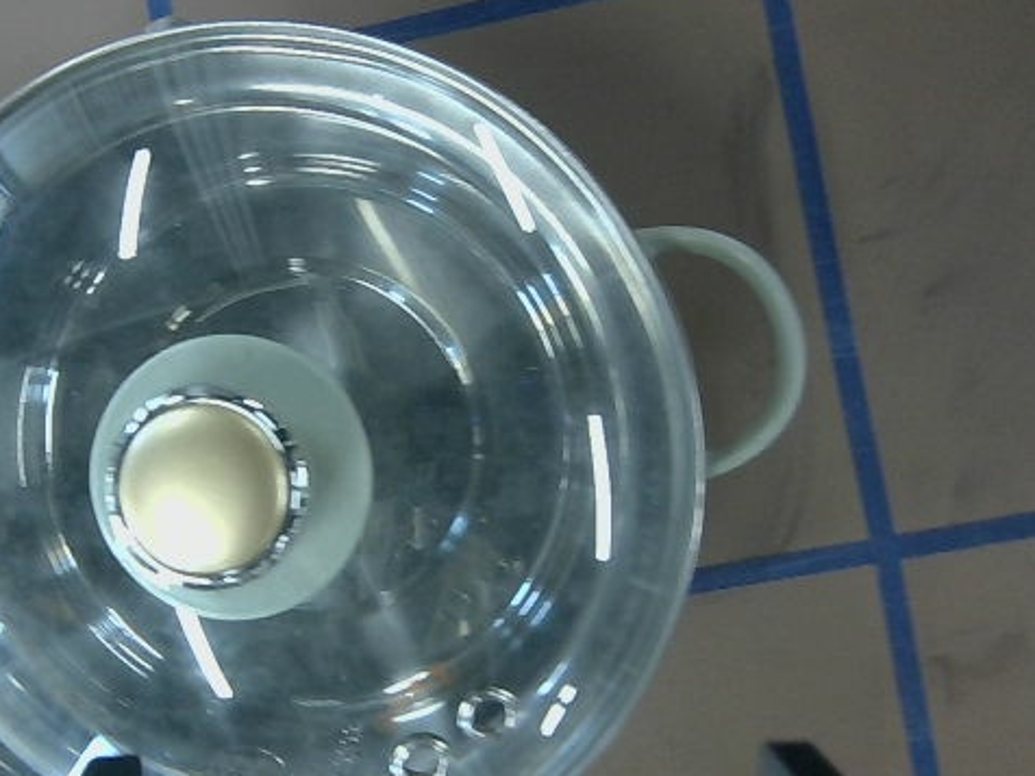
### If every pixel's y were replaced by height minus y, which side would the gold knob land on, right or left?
left

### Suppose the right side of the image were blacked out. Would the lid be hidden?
no

